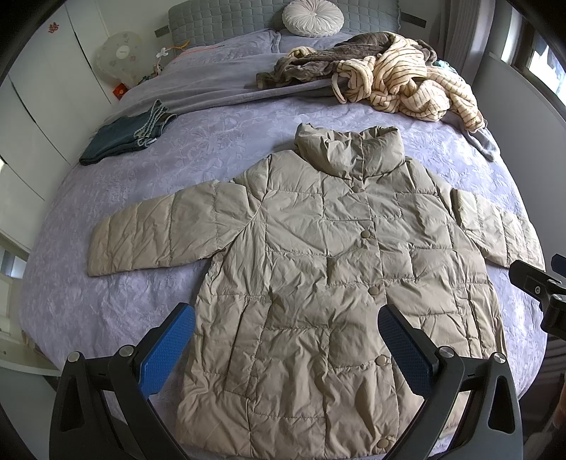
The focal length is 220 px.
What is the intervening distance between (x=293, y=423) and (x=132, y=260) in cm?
42.5

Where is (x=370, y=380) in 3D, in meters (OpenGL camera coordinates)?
(0.124, -0.199, -0.247)

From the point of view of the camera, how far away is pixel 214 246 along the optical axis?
388 millimetres

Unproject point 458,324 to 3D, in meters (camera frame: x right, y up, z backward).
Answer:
(0.321, -0.152, -0.283)

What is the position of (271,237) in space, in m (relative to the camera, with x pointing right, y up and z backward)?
(-0.023, 0.007, -0.401)

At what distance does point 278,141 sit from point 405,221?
0.351 meters

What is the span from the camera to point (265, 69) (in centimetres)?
68.9

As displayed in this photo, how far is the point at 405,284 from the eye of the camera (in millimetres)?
336

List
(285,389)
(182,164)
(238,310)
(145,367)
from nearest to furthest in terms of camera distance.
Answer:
(145,367) → (285,389) → (238,310) → (182,164)

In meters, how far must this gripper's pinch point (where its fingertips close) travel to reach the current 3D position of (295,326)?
0.207

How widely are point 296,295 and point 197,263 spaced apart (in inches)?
7.33

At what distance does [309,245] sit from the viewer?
39.4 centimetres

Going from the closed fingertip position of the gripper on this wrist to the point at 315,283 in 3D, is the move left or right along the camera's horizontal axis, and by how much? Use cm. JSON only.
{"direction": "right", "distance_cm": 5.3}

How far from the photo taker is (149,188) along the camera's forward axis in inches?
18.16

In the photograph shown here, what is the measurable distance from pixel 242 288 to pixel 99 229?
0.445m

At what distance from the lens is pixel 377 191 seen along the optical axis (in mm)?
438

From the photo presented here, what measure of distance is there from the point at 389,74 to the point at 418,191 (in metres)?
0.415

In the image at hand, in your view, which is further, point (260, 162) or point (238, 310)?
point (260, 162)

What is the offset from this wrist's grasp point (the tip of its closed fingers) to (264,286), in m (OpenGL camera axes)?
(-0.031, -0.040, -0.228)

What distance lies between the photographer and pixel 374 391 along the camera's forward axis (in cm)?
23.8

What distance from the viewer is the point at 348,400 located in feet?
0.776

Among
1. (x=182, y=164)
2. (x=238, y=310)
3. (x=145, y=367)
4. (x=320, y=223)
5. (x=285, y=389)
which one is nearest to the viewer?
(x=145, y=367)

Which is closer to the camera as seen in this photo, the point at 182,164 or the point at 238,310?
the point at 238,310

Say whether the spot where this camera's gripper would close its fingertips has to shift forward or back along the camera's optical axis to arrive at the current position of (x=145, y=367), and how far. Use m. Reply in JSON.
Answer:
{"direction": "back", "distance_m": 0.070}

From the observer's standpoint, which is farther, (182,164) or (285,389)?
(182,164)

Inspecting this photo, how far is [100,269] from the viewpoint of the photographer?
0.381m

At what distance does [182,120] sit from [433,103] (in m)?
0.827
